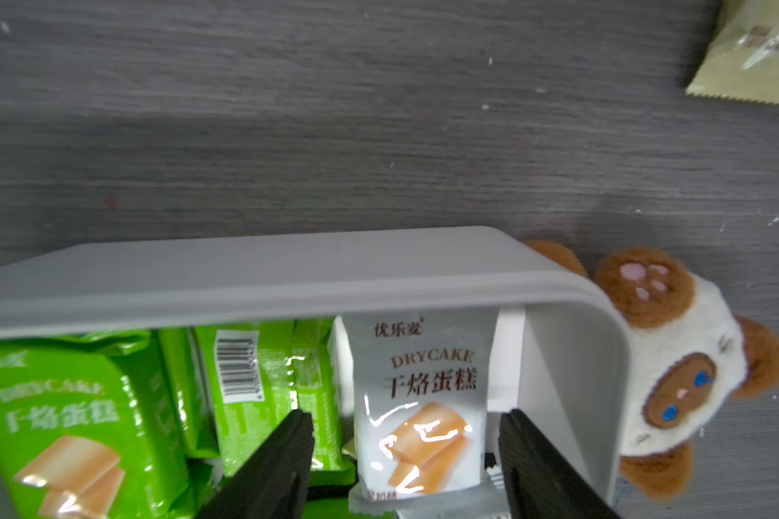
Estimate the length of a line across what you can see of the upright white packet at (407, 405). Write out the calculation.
Physical size ≈ 4.4 cm
Opposite edges: (354, 409), (486, 400)
Size in the image = √((486 − 354)² + (409 − 400)²) = 132 px
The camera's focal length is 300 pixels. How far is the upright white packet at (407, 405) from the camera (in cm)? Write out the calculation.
Distance from the camera = focal length × physical size / size in the image = 300 × 4.4 / 132 = 10.0 cm
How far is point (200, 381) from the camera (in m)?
0.11
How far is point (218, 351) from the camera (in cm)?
10.3
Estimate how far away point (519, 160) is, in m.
0.12
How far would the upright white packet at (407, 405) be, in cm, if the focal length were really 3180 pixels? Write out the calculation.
Distance from the camera = focal length × physical size / size in the image = 3180 × 4.4 / 132 = 106.0 cm
